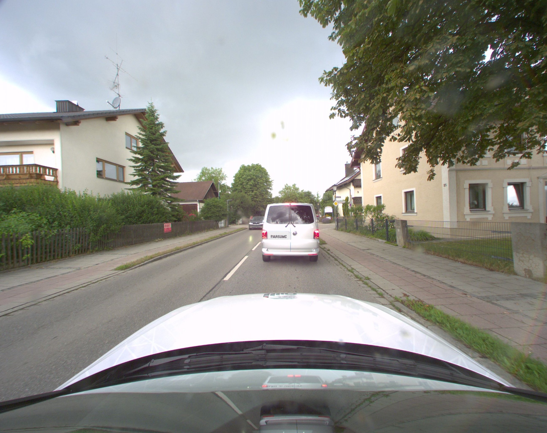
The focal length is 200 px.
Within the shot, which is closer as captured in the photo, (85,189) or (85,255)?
(85,255)

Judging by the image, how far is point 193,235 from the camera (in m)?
16.1

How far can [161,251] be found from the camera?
29.0 feet

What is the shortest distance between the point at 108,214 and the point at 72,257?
2.08 metres

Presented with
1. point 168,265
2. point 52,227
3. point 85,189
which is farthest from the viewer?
point 85,189

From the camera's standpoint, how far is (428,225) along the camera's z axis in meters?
11.6

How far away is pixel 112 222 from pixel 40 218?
2214mm

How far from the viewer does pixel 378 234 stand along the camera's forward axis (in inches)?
432

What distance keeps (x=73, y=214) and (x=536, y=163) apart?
21.7 meters

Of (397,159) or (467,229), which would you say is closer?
(397,159)

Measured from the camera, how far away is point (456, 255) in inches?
237

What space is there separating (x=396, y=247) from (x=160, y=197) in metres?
15.0

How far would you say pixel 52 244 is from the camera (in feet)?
23.0

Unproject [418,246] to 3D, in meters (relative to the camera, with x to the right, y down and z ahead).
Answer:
(5.32, 1.16, 7.69)

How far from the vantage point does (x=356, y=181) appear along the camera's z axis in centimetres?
3594

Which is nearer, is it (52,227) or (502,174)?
(52,227)

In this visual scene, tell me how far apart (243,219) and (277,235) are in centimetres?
3389

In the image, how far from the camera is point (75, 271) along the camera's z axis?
5.86 meters

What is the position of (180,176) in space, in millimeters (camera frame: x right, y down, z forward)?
(-7429, -2909, 15687)

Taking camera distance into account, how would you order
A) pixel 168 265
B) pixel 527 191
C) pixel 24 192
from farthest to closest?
pixel 527 191 → pixel 24 192 → pixel 168 265

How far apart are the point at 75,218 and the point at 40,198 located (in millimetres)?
1821

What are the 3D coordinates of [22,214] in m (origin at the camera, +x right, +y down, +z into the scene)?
(-9.01, -0.02, 7.24)

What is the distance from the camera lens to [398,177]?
14.1m
